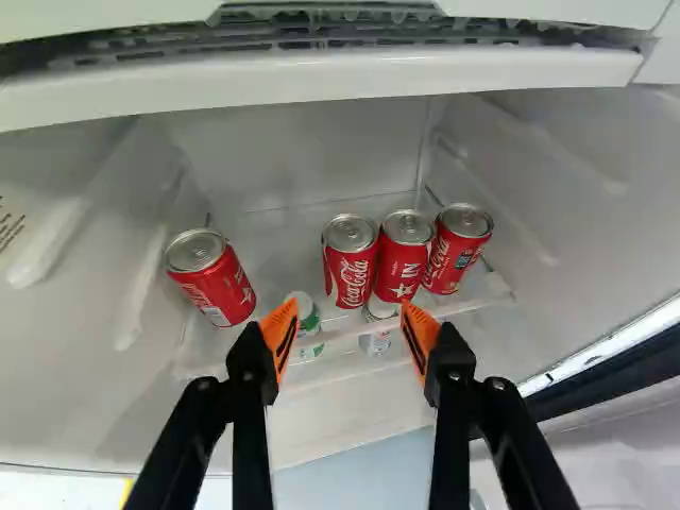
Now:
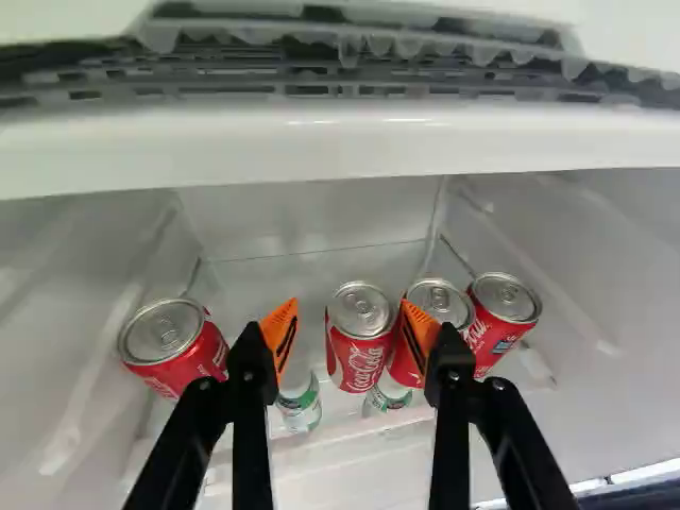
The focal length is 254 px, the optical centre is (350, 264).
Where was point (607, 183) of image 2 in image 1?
[548, 118]
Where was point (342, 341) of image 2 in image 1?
[335, 257]
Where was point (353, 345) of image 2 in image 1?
[343, 259]
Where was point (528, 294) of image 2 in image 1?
[484, 217]
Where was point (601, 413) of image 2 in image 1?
[546, 314]
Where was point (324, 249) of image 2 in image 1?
[319, 202]
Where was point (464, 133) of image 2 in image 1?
[389, 66]
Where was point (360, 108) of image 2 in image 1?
[325, 52]
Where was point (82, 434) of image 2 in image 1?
[141, 327]
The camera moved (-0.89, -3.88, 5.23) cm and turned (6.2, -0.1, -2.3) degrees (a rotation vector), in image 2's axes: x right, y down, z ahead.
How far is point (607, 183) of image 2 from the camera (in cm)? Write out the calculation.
In image 1: (548, 118)
Lens distortion: too large to triangulate
Depth: about 18.7 cm
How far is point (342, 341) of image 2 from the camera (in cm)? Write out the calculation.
In image 1: (335, 257)
Lens distortion: small
Corrected for the turn = (335, 257) rotated by (-6.2, 0.1, 2.3) degrees = (335, 284)
Parallax in y = 284 - 341 = -57 px
Pixels from centre = 284 - 264 = 20 px
Depth = (focal length * move down - pixels from centre * move ahead) / parallax = (254 * (-3.88) - 20 * 5.23) / (-57) = (-985.52 - 104.6) / (-57) = -1090.12 / (-57) = 19.1 cm
